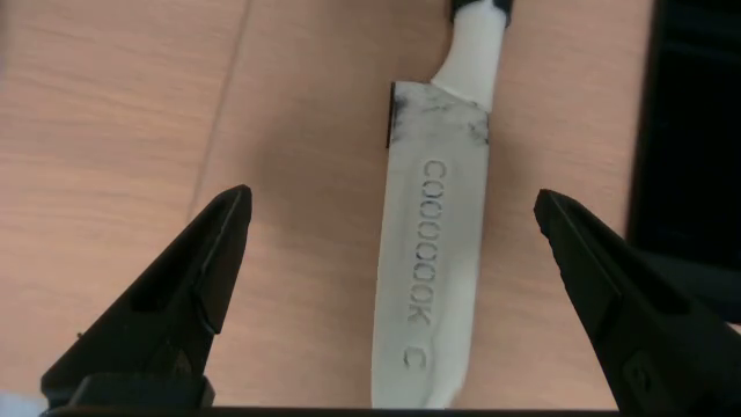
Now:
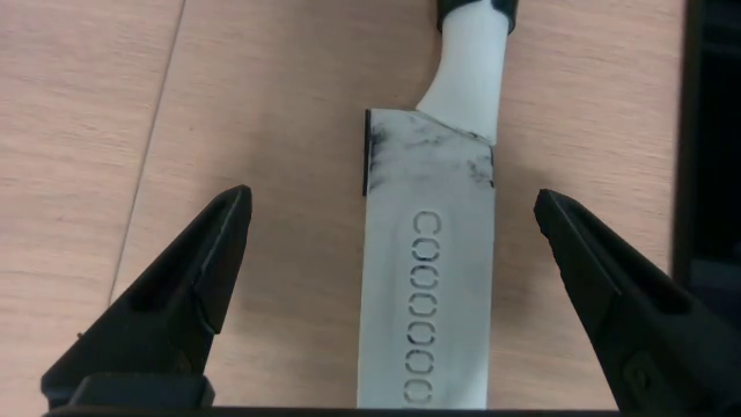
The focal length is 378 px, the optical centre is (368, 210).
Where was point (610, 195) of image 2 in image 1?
[581, 158]
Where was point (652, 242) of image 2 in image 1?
[613, 198]
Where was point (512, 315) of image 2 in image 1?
[497, 248]
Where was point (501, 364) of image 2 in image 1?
[487, 285]
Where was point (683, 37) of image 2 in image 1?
[648, 35]
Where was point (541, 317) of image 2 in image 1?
[520, 251]
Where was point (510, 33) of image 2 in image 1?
[506, 27]
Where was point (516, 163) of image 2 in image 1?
[507, 130]
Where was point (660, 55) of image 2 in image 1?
[628, 49]
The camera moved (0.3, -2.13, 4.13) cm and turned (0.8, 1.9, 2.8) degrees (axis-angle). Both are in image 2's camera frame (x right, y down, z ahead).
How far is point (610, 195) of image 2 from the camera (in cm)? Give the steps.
Same point in image 1: (581, 158)
Lens distortion: small
Without the rotation = (581, 158) rotated by (-0.8, -1.9, -2.8) degrees = (562, 154)
Shift in x = 562 - 610 = -48 px
Pixels from centre = 562 - 368 = 194 px
Depth = (focal length × move right - pixels from centre × move ahead) / shift = (378 × 0.3 - 194 × 4.13) / (-48) = (113.4 - 801.22) / (-48) = -687.82 / (-48) = 14.3 cm
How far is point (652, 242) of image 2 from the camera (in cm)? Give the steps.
Same point in image 1: (613, 198)
Lens distortion: small
Without the rotation = (613, 198) rotated by (-0.8, -1.9, -2.8) degrees = (595, 192)
Shift in x = 595 - 652 = -57 px
Pixels from centre = 595 - 368 = 227 px
Depth = (focal length × move right - pixels from centre × move ahead) / shift = (378 × 0.3 - 227 × 4.13) / (-57) = (113.4 - 937.51) / (-57) = -824.11 / (-57) = 14.5 cm
